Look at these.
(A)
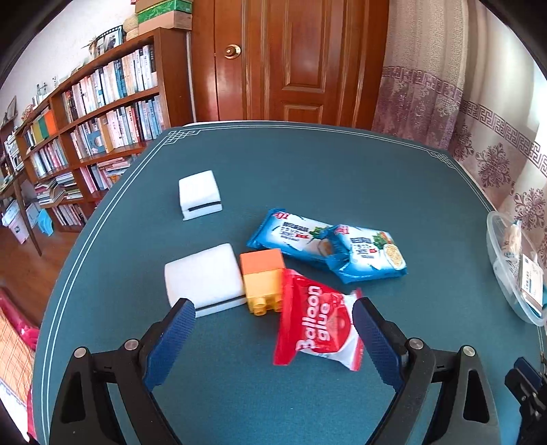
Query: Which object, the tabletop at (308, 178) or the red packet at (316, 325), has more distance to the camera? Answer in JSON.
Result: {"value": "tabletop"}
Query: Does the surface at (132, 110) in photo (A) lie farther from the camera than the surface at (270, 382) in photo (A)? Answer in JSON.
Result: {"value": true}
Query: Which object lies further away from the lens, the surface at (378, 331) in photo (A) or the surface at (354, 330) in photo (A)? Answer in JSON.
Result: {"value": "surface at (354, 330) in photo (A)"}
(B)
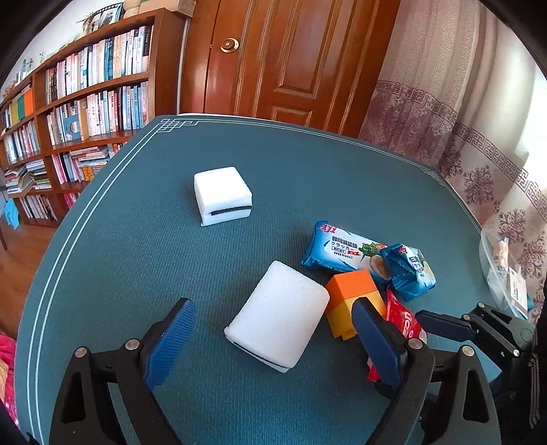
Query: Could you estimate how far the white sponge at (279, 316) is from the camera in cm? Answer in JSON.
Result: {"value_cm": 11.8}
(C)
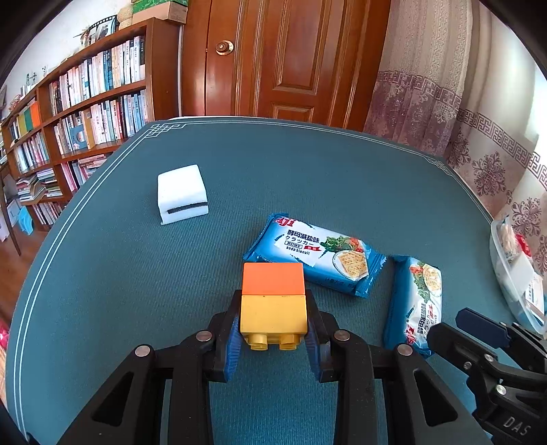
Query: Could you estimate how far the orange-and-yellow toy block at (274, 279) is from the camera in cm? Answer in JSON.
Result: {"value_cm": 10.6}
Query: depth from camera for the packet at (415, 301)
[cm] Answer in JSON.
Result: {"value_cm": 12.4}
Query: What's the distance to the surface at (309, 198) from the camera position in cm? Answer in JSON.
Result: {"value_cm": 22.3}
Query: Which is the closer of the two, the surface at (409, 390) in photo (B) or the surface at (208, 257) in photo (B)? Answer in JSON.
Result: {"value": "surface at (409, 390) in photo (B)"}
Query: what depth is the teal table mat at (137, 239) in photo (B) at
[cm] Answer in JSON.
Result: {"value_cm": 16.2}
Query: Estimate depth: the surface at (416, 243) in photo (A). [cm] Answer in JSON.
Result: {"value_cm": 21.4}
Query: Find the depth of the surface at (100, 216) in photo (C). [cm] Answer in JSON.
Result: {"value_cm": 17.6}
